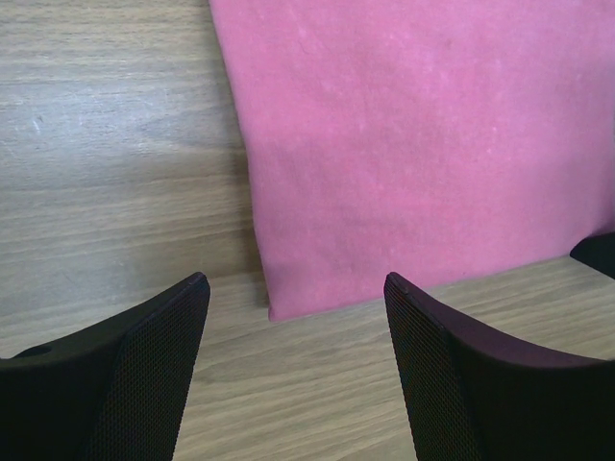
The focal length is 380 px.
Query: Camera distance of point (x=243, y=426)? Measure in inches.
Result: Somewhere near 9.0 in.
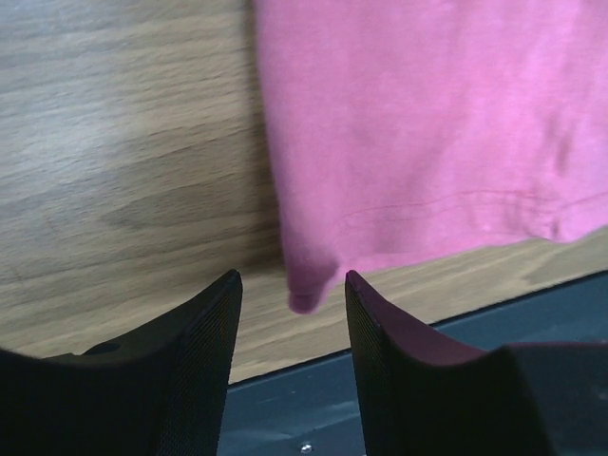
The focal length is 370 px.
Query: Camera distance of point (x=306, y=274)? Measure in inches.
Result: Somewhere near 6.2 in.
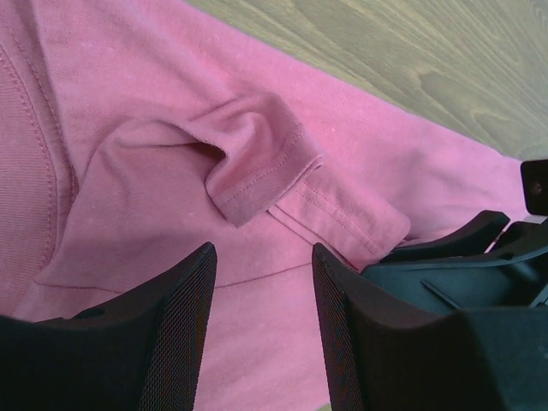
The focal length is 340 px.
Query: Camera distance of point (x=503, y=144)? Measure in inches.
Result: Somewhere near 15.8 in.
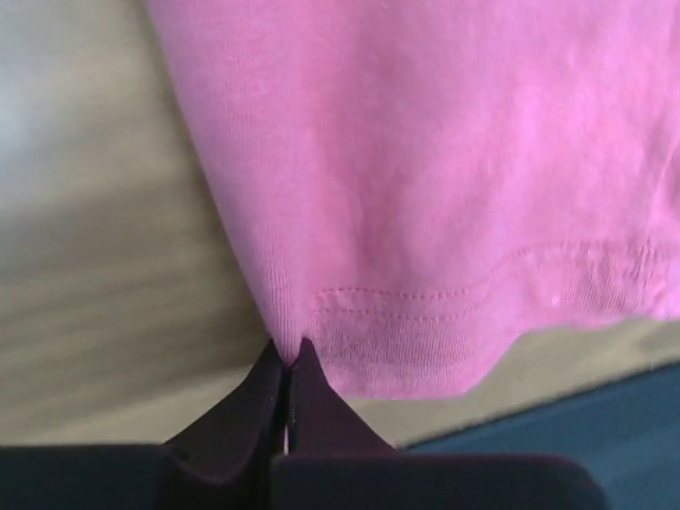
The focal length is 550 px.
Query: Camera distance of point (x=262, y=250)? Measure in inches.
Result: Somewhere near 4.9 in.
